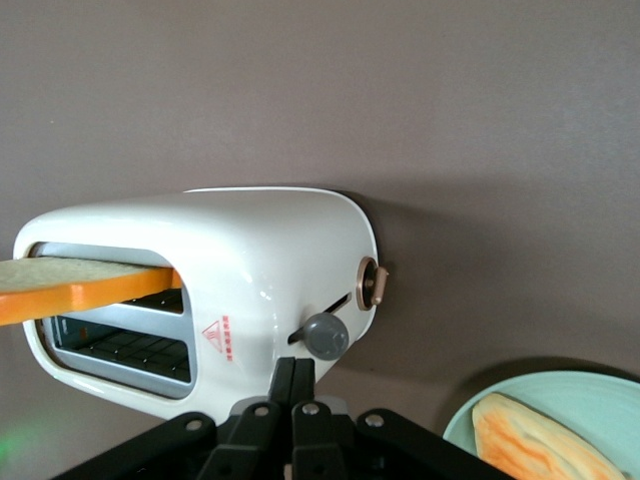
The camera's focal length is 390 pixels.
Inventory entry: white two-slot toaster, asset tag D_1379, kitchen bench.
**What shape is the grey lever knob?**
The grey lever knob is round.

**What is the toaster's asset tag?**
The toaster's asset tag is D_1379.

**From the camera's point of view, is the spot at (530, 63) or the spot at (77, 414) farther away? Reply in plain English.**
Of the spot at (77, 414) and the spot at (530, 63), the one with the larger depth is the spot at (77, 414).

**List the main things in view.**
White toaster, orange-edged bread slice, green plate, browned bread-like piece, black gripper

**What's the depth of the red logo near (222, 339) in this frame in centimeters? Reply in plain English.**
The red logo near (222, 339) appears at a camera distance of 19.2 cm.

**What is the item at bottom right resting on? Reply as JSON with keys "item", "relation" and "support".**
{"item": "browned bread-like piece", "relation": "on", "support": "light green plate"}

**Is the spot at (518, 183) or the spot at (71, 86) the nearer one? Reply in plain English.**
Checking the spot at (518, 183) against the spot at (71, 86), the one with less depth is the spot at (518, 183).

